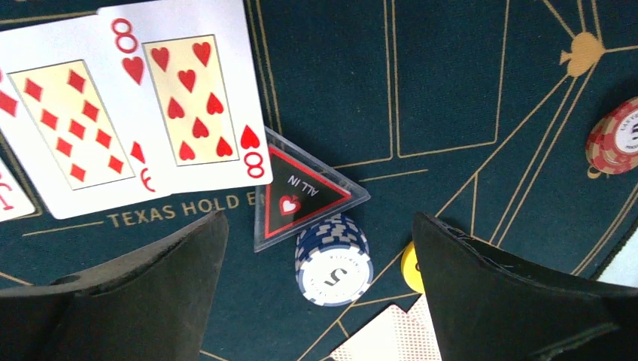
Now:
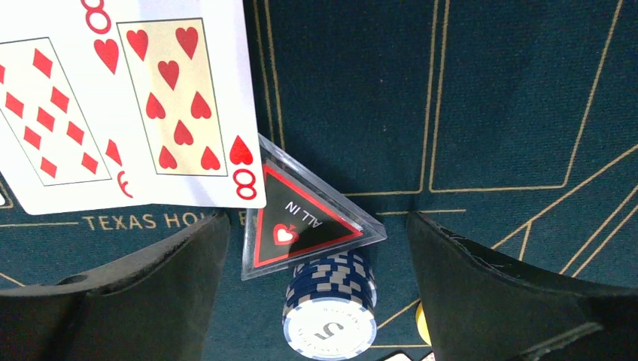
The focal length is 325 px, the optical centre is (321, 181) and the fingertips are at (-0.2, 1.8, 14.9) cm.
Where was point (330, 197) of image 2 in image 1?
[322, 169]
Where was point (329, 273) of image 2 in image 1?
[329, 230]
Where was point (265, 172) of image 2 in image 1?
[270, 153]
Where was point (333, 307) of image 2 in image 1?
[337, 254]
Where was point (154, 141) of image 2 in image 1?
[175, 137]
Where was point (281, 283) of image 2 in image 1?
[289, 249]
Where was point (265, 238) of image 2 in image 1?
[273, 210]
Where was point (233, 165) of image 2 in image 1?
[243, 149]
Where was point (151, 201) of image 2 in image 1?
[171, 192]
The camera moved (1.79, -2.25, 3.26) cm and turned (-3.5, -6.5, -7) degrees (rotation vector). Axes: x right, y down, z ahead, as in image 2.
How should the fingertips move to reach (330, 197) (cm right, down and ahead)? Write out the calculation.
Match in image 1: (322, 169)
Lens distortion: small
Corrected for the turn = (322, 169) rotated by (3.5, 6.5, 7) degrees = (362, 151)
Disparity in y = 151 - 197 = -46 px
Pixels from centre = 151 - 181 = -30 px
Depth = (focal length × move down - pixels from centre × move ahead) / disparity = (325 × (-2.25) - (-30) × 3.26) / (-46) = (-731.25 - (-97.8)) / (-46) = -633.45 / (-46) = 13.8 cm
Right of the camera = (x - centre x) × depth / focal length = (330 - 321) × 13.8 / 325 = 0.4 cm
Down from the camera = (y - centre y) × depth / focal length = (197 - 181) × 13.8 / 325 = 0.7 cm
Offset = (right, down, depth) - fingertips = (0.4, 0.7, 13.8) - (-0.2, 1.8, 14.9) = (0.6, -1.1, -1.1) cm
Between the fingers? maybe
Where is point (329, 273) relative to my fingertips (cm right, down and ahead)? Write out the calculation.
Match in image 1: (329, 230)
Lens distortion: small
Corrected for the turn = (329, 230) rotated by (3.5, 6.5, 7) degrees = (361, 213)
Disparity in y = 213 - 273 = -60 px
Pixels from centre = 213 - 181 = 32 px
Depth = (focal length × move down - pixels from centre × move ahead) / disparity = (325 × (-2.25) - 32 × 3.26) / (-60) = (-731.25 - 104.32) / (-60) = -835.57 / (-60) = 13.9 cm
Right of the camera = (x - centre x) × depth / focal length = (329 - 321) × 13.9 / 325 = 0.3 cm
Down from the camera = (y - centre y) × depth / focal length = (273 - 181) × 13.9 / 325 = 3.9 cm
Offset = (right, down, depth) - fingertips = (0.3, 3.9, 13.9) - (-0.2, 1.8, 14.9) = (0.5, 2.1, -1.0) cm
Between the fingers? yes
